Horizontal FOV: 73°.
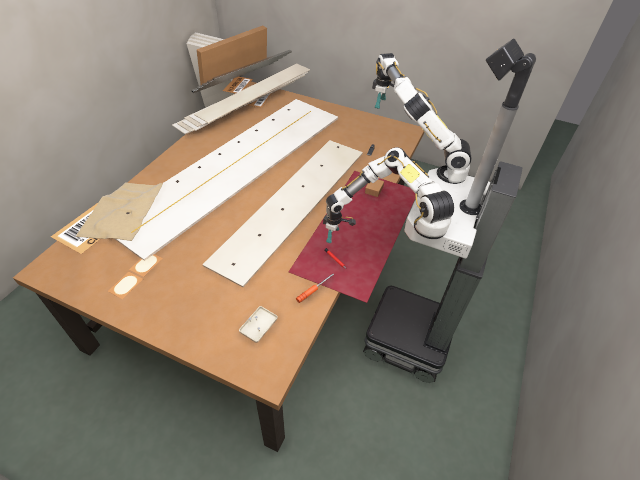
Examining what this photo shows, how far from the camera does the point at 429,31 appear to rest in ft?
10.197

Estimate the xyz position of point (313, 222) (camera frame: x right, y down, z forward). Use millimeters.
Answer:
(-34, -93, 2289)

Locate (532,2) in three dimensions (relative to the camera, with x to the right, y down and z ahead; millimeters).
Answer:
(1343, -1501, 2735)

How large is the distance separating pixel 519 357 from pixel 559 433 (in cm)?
89.3

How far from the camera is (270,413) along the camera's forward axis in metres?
1.819

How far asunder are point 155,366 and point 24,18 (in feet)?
6.620

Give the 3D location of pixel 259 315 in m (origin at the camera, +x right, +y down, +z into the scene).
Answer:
(-0.264, 0.329, 1.886)

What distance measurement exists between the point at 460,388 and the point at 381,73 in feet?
5.721

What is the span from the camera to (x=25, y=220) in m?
2.710

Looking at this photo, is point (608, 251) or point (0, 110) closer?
point (608, 251)

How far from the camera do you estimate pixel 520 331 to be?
271.2 cm

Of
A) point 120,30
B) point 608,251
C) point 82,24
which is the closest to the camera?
point 608,251

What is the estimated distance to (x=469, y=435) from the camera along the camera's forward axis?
227.3 centimetres

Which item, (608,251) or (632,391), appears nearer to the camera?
(632,391)

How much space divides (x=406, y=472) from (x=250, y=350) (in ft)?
3.491

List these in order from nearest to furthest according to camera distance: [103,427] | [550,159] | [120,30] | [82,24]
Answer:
[103,427] → [82,24] → [120,30] → [550,159]

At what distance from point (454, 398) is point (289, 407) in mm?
916

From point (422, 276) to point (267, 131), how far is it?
1.430 metres

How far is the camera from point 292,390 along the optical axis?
2.407m

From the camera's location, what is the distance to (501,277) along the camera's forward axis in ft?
9.844

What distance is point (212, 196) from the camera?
237.5 centimetres

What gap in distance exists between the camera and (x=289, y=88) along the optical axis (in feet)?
12.928

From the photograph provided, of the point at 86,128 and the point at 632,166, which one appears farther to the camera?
the point at 86,128
